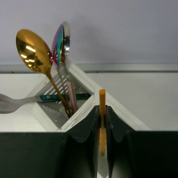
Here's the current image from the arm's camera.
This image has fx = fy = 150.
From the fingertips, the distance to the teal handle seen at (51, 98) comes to five inches.
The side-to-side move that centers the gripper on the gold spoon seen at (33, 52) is four inches to the left.
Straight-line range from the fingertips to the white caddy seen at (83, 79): four inches.
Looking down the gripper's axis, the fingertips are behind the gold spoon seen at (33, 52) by four inches.
